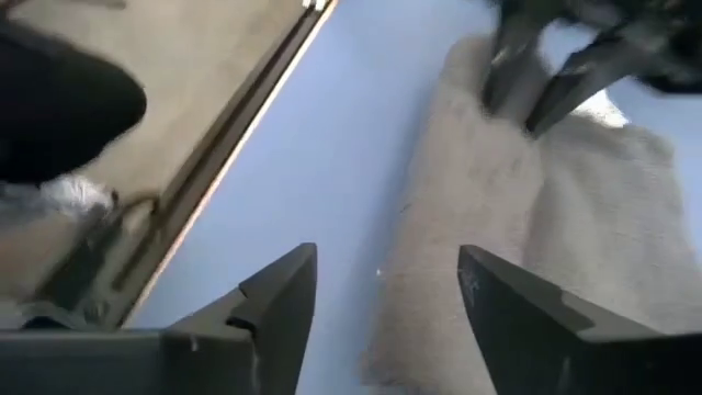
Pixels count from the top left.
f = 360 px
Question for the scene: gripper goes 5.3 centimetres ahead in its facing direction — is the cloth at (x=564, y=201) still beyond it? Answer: yes
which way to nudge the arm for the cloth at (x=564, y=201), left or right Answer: right
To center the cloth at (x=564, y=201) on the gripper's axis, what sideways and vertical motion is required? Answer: right: 12.3 centimetres; down: 2.4 centimetres
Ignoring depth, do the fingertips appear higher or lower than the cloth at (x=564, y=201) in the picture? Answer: lower
